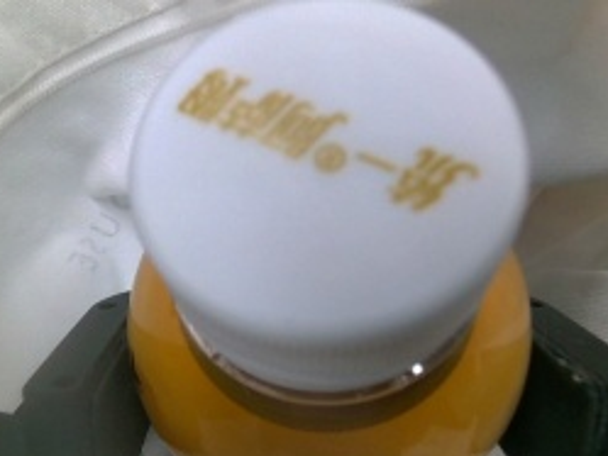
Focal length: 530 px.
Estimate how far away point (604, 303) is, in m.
0.120
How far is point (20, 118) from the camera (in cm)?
15.2
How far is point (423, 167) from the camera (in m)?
0.029
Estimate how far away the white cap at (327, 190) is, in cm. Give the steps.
Actual size ~ 2.2 cm
Edge pixels: (157, 98), (489, 278)
Size in the image = sqrt((489 - 157)**2 + (278 - 98)**2) = 378 px
Depth = focal length * actual size / size in the image = 530 * 2.2 / 378 = 3.1 cm
